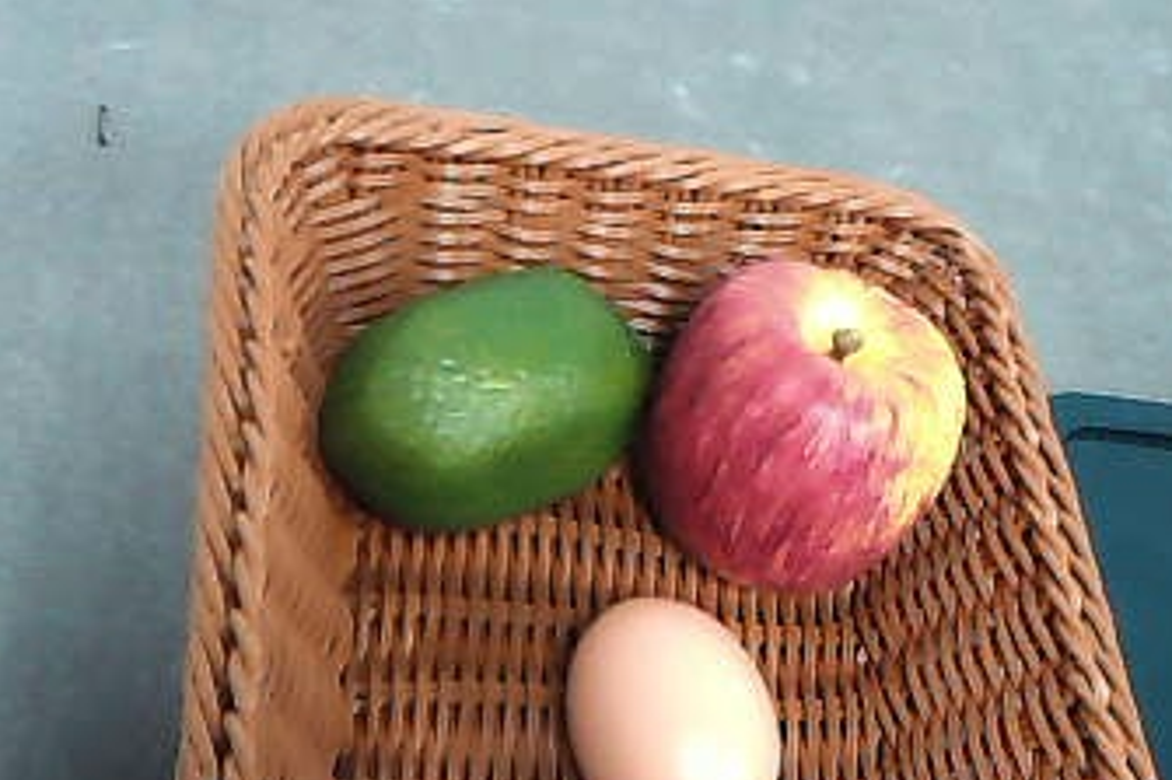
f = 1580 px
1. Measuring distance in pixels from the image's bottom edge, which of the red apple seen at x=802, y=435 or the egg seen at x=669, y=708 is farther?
the red apple
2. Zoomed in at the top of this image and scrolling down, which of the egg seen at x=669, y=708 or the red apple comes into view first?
the red apple
